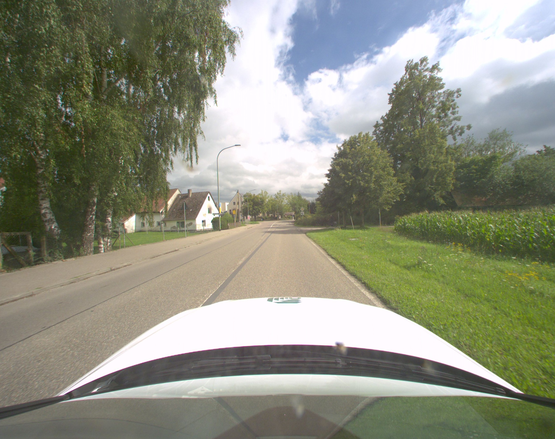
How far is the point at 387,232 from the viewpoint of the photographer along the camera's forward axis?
17.0m

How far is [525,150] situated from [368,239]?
3772 centimetres

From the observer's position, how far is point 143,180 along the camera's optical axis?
42.9 feet

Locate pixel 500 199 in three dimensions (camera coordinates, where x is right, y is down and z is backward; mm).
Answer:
(27581, -2388, -26141)

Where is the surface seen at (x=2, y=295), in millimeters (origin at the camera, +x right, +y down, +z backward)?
(-5782, 1579, -4308)

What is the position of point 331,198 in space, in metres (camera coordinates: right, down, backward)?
(5.56, -2.19, -22.97)

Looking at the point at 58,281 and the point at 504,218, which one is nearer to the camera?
the point at 58,281

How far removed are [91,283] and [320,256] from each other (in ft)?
22.7

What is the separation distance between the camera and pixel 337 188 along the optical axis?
838 inches

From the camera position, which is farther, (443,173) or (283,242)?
(443,173)

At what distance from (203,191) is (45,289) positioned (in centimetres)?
3787

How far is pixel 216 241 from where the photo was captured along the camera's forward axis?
49.0 feet

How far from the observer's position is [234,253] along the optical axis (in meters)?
9.40

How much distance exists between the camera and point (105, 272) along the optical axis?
635 cm

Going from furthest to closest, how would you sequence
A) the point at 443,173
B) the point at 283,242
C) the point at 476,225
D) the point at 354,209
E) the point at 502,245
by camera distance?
the point at 443,173 → the point at 354,209 → the point at 283,242 → the point at 476,225 → the point at 502,245

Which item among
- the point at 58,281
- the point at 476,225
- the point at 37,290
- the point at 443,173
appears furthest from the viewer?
the point at 443,173

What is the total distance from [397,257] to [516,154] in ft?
135

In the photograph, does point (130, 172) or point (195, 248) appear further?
point (195, 248)

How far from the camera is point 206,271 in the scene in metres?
6.26

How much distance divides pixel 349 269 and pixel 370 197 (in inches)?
683

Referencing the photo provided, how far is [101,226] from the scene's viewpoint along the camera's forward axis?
9.36 m

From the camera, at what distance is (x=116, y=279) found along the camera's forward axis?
5552 millimetres

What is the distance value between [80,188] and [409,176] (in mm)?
36179
